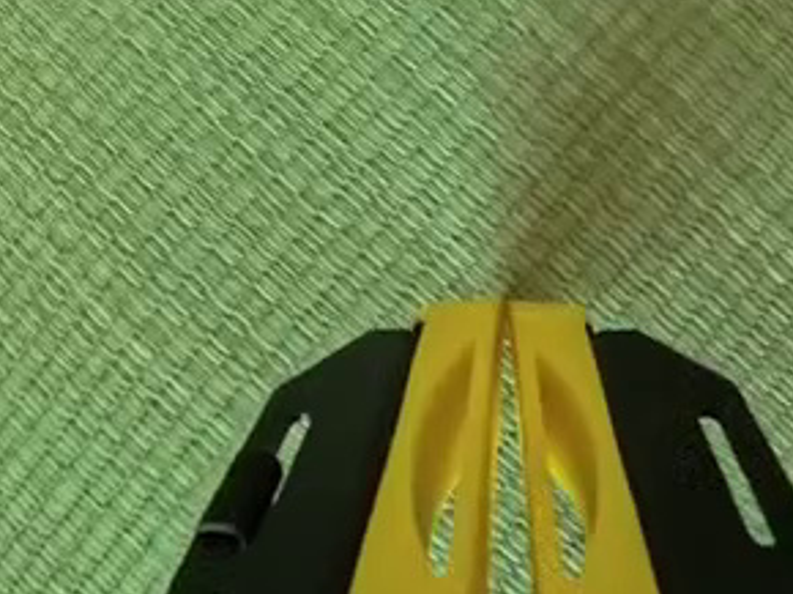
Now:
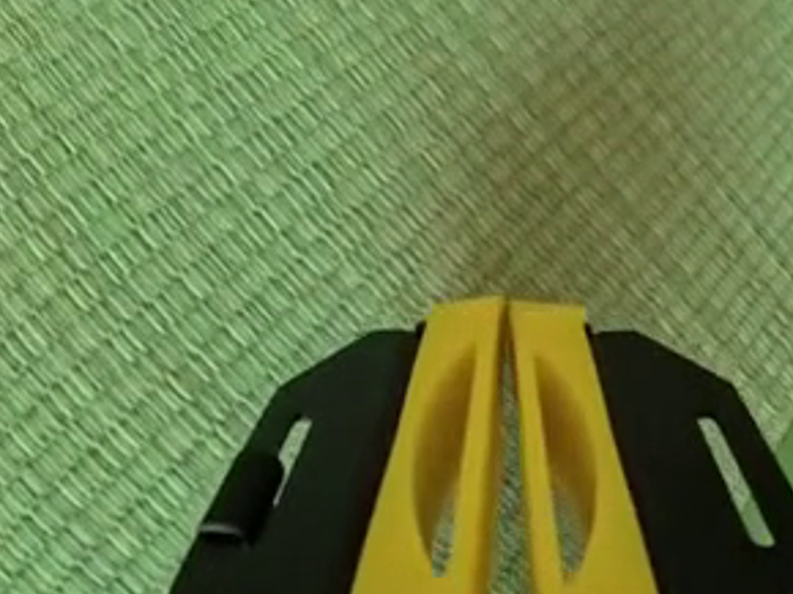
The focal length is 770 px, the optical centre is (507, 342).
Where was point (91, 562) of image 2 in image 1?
[159, 492]
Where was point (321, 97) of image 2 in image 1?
[329, 56]
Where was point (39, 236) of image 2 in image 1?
[96, 230]
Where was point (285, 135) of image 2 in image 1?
[297, 101]
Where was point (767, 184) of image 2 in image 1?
out of view
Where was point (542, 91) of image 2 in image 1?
out of view
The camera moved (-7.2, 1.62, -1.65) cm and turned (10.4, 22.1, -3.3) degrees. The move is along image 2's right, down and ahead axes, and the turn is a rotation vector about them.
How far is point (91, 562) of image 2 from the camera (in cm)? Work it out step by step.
Same point in image 1: (159, 492)
Lens distortion: too large to triangulate
Depth ~ 15.5 cm
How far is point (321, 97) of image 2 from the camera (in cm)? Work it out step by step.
Same point in image 1: (329, 56)
Lens distortion: too large to triangulate
Depth ~ 19.9 cm
